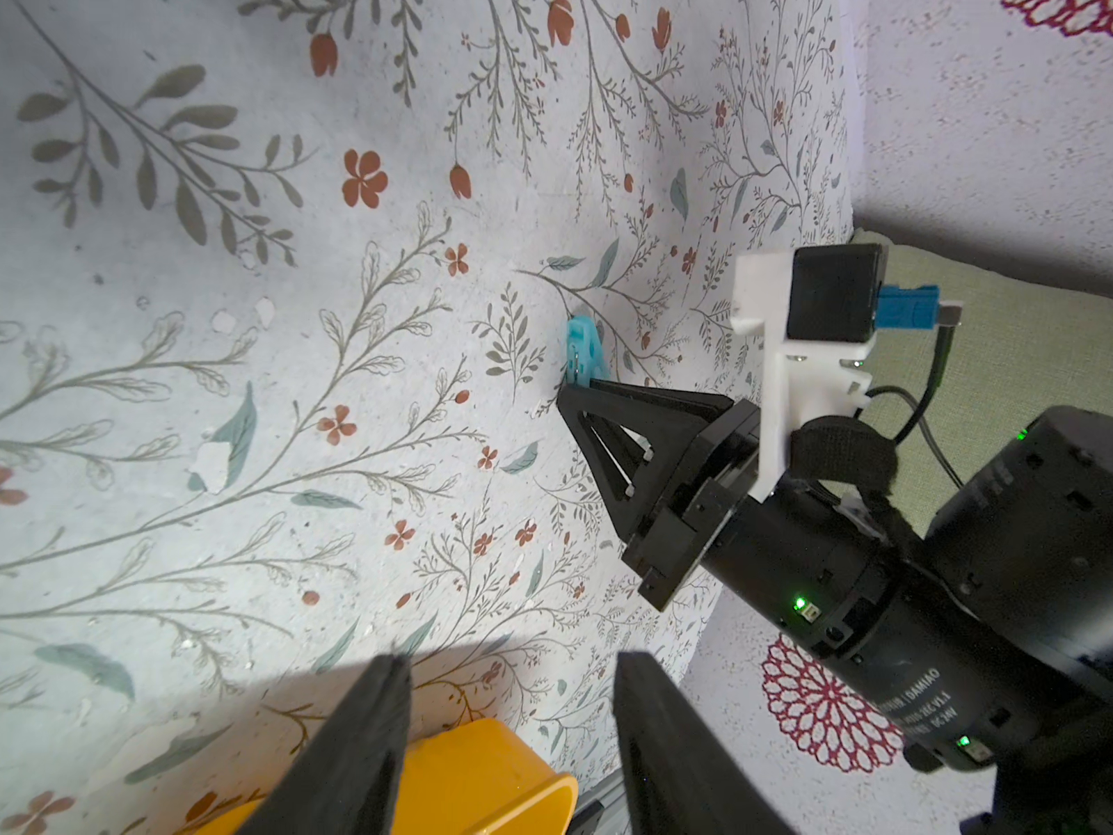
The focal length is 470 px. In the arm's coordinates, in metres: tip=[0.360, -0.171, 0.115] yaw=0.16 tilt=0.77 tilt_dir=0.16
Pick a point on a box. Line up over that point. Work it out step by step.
Box: pixel (487, 781)
Going straight down, the gripper lands at: (307, 458)
Error right in the picture ≈ 0.039 m
Error up in the picture ≈ -0.186 m
Picture right, in the arm's axes = (cos(yaw), sin(yaw)) = (cos(0.16), sin(0.16)) = (0.987, 0.159)
Picture up, in the arm's axes = (-sin(yaw), cos(yaw)) = (-0.159, 0.987)
Move = error right × picture right + error up × picture up = 0.039 × (0.987, 0.159) + (-0.186) × (-0.159, 0.987) = (0.068, -0.177) m
New position = tip + move = (0.360, -0.171) + (0.068, -0.177) = (0.428, -0.348) m
Length of the move = √(0.068² + (-0.177)²) = 0.190 m
Already lined up (within 0.02 m)? 0.190 ≥ 0.02, so no
